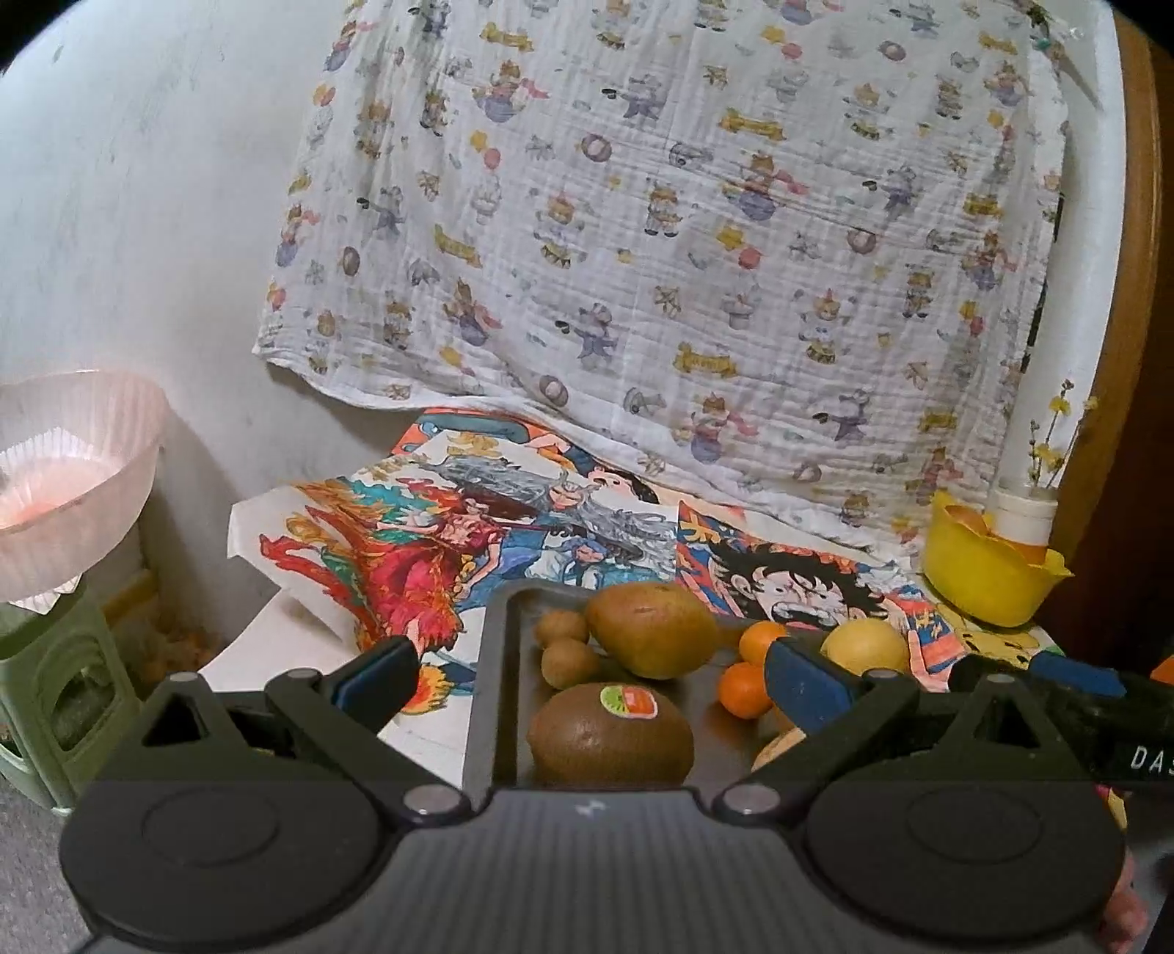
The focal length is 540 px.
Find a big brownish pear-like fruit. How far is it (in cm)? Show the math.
Position in the image: (651, 630)
Opposite edges: (612, 585), (697, 670)
Span in pixels = sqrt((697 - 612)^2 + (670 - 585)^2) = 120 px
Actual span ≈ 6.7 cm
Distance from the camera = focal length * actual span / span in pixels = 540 * 6.7 / 120 = 30.1 cm
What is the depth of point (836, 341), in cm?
56.2
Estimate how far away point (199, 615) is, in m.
0.792
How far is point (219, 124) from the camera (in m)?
0.489
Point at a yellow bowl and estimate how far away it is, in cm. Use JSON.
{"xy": [984, 569], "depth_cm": 49.4}
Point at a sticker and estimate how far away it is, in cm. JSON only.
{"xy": [629, 701], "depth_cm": 19.1}
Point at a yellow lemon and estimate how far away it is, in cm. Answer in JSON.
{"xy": [864, 646], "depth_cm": 31.9}
